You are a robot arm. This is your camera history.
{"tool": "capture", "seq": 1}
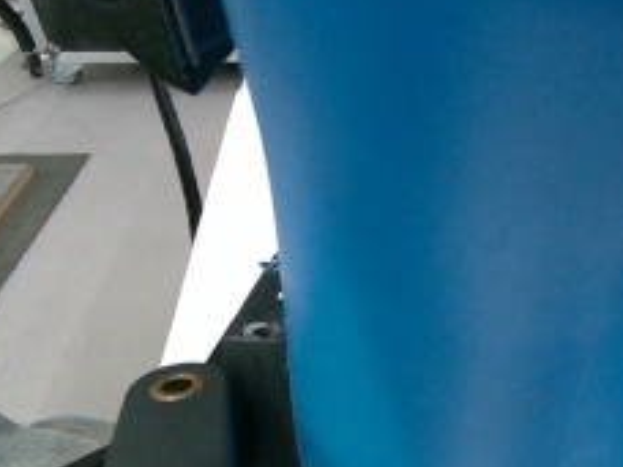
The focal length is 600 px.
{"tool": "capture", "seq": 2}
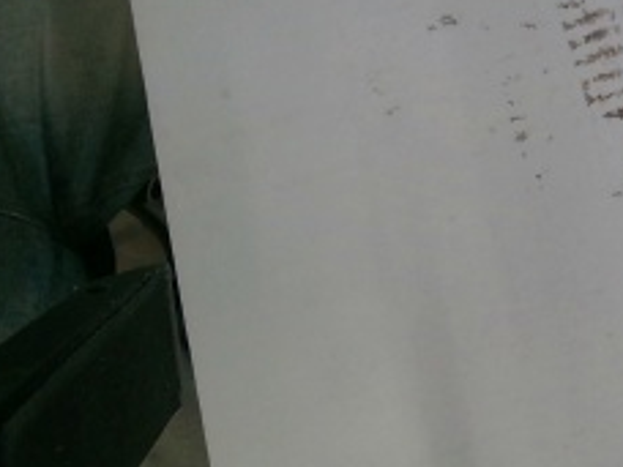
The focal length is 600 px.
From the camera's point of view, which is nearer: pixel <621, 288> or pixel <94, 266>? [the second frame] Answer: Pixel <621, 288>.
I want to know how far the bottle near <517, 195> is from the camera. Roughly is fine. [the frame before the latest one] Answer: Around 43 millimeters.
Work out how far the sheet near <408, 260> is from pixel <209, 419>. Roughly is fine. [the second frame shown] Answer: Around 121 millimeters.
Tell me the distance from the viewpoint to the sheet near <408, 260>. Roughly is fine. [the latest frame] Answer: Around 291 millimeters.
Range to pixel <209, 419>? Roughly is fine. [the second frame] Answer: Around 290 millimeters.
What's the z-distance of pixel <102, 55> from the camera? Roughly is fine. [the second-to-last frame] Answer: Around 1972 millimeters.
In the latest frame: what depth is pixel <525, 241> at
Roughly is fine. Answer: Around 284 millimeters.
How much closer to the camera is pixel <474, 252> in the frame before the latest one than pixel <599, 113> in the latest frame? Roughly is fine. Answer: 245 millimeters.
